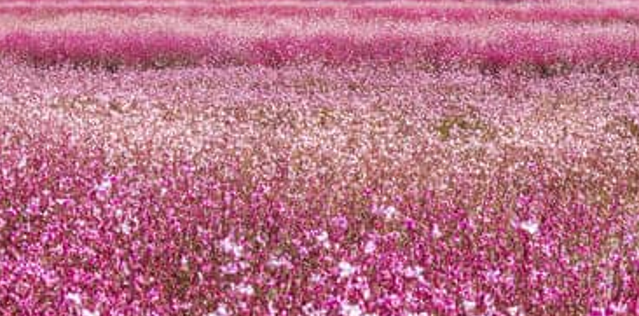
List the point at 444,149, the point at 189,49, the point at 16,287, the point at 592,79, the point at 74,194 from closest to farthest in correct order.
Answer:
the point at 16,287 → the point at 74,194 → the point at 444,149 → the point at 592,79 → the point at 189,49

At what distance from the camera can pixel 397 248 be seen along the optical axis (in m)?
3.28

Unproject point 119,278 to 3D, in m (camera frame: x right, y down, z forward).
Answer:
(-0.66, 0.39, 2.95)

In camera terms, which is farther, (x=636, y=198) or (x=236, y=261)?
(x=636, y=198)

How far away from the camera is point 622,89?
8.06 metres

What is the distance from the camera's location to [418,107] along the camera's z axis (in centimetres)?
720

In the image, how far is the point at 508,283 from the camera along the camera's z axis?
2.76 meters

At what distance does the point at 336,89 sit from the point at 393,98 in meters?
0.82

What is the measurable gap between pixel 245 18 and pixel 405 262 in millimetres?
12262

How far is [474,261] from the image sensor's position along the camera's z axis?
3.08 metres

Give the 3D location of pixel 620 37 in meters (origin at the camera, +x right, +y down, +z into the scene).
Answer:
(3.68, -1.48, 10.86)

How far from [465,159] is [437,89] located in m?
3.15

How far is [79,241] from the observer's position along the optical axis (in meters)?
3.18

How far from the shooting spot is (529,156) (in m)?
5.06

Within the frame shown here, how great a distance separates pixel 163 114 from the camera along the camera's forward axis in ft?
22.5

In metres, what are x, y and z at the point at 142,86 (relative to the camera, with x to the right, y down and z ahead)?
(-1.71, -0.70, 8.53)

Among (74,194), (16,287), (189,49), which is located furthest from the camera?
(189,49)

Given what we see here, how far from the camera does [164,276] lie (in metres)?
3.06

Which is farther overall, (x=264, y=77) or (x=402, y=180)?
(x=264, y=77)

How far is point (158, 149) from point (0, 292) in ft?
7.28

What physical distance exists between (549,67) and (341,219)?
728cm

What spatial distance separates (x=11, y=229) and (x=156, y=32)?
886 centimetres

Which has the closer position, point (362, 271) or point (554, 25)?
point (362, 271)
